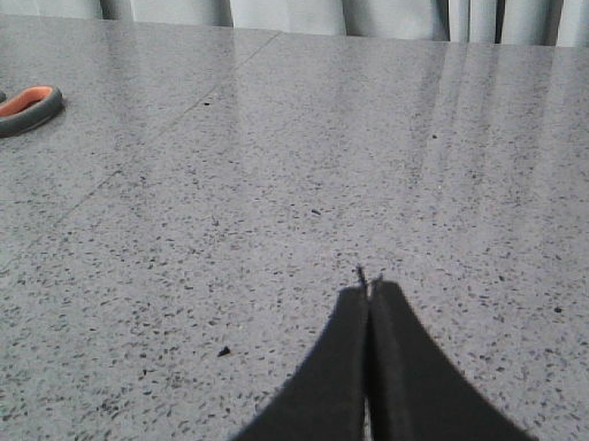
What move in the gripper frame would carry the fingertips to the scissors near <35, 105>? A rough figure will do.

Left by 25 centimeters, down by 3 centimeters and forward by 32 centimeters

